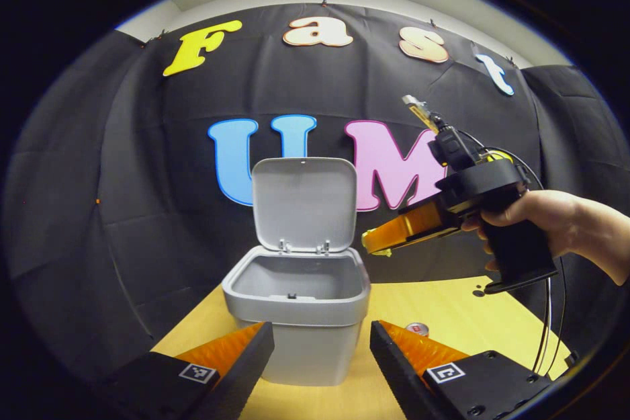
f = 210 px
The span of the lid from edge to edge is 20 cm.
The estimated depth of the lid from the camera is 39 cm.
